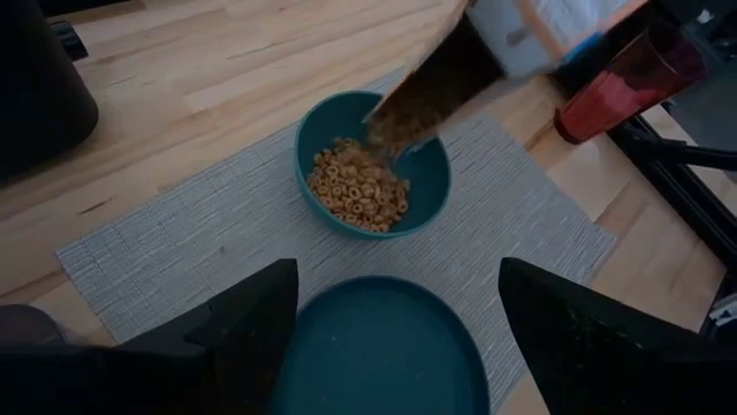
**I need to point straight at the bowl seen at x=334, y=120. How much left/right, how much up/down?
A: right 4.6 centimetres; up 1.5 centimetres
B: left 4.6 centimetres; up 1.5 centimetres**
B

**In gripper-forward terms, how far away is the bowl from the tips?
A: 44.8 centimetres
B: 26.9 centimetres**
B

